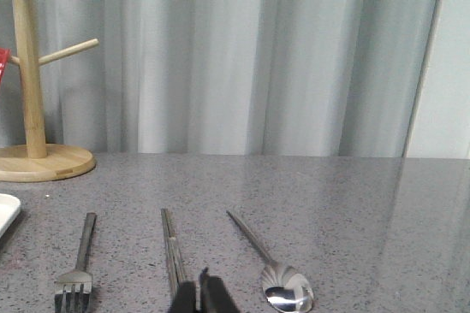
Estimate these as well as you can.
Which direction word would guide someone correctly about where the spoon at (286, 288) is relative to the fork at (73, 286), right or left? right
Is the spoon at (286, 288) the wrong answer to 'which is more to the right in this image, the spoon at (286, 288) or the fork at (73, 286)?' no
